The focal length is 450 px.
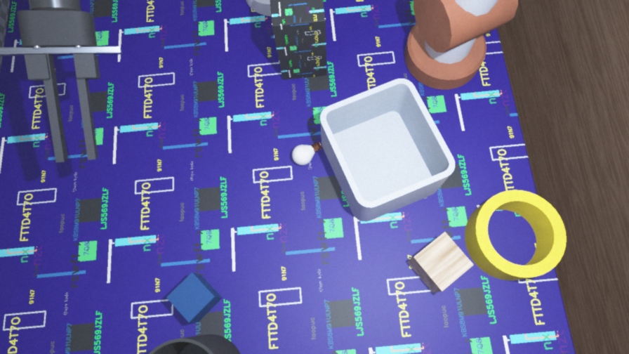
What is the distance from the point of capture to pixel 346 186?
546 millimetres

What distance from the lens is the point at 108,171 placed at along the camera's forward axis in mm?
618

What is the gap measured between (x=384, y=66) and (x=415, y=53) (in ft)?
0.169

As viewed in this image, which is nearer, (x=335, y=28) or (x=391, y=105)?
(x=391, y=105)

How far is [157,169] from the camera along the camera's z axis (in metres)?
0.616

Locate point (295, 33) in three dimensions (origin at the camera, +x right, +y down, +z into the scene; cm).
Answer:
(-2.3, -17.3, 54.5)

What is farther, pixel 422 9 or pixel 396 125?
pixel 396 125

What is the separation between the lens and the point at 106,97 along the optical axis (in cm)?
65.1

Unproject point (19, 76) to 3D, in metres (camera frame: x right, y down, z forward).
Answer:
(-0.436, -0.149, 0.667)

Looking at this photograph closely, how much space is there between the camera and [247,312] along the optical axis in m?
0.556

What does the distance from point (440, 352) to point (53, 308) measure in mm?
479

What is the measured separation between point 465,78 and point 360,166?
18.7 centimetres

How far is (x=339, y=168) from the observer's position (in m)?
0.542

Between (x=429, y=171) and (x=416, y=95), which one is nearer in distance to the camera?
(x=416, y=95)

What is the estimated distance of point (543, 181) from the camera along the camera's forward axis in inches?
48.91

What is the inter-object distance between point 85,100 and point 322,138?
276 millimetres

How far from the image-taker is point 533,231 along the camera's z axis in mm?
573
